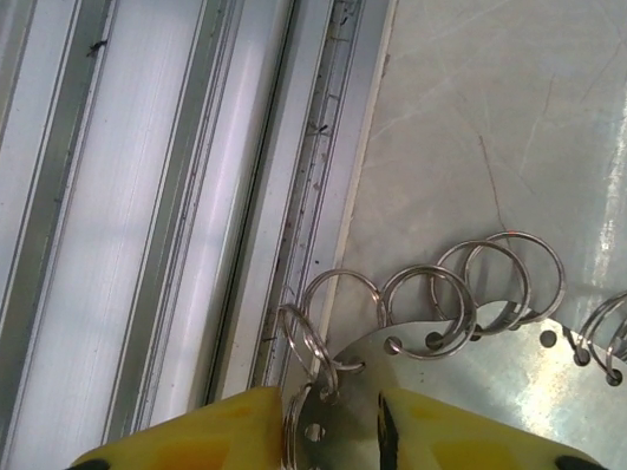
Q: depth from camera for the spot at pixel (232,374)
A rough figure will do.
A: ~4 inches
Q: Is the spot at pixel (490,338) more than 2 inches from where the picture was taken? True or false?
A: true
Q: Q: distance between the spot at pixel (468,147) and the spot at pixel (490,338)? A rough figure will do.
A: ~2 inches
